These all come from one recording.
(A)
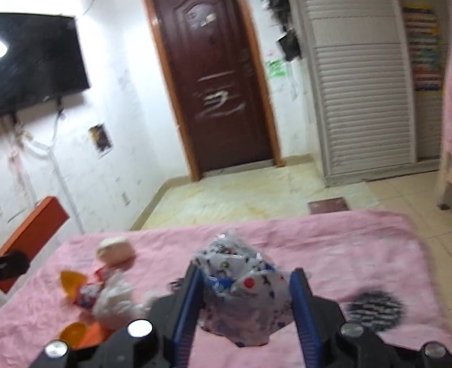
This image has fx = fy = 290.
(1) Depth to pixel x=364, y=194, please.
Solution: approx. 1.86 m
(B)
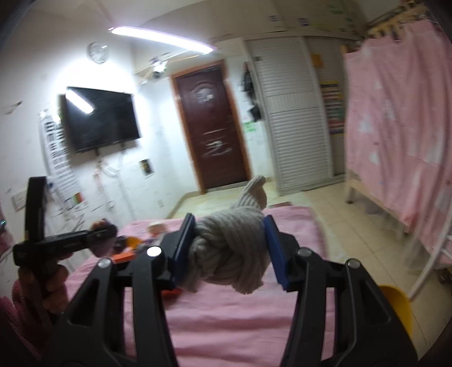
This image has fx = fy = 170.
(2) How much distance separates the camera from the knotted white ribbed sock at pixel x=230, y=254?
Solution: approx. 0.10 m
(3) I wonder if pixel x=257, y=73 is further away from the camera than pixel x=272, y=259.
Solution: yes
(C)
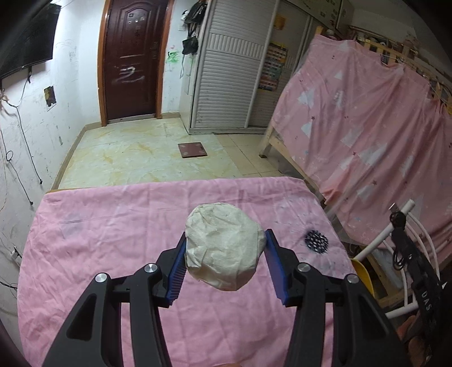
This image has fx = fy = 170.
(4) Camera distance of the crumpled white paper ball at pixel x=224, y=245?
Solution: approx. 0.09 m
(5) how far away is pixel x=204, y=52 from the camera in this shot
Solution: approx. 1.31 m
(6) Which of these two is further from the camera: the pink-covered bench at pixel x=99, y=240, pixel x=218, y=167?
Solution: pixel x=218, y=167
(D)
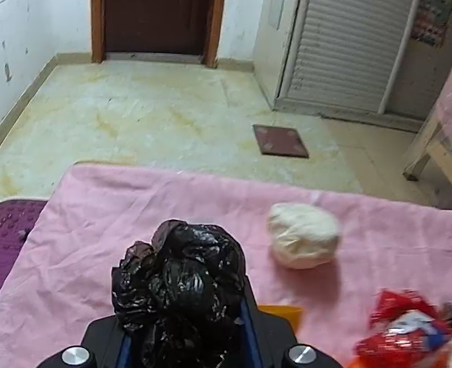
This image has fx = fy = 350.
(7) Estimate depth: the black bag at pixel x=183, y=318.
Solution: approx. 0.09 m
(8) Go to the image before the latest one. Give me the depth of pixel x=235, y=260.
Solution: approx. 0.09 m
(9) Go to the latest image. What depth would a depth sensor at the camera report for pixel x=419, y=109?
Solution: approx. 2.24 m
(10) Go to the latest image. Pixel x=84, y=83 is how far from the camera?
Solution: approx. 2.05 m
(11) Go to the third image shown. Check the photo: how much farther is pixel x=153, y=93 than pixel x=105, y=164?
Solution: approx. 0.60 m
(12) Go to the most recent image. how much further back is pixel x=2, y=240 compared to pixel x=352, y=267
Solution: approx. 0.69 m
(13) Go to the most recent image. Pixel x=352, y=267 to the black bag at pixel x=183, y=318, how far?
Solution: approx. 0.19 m
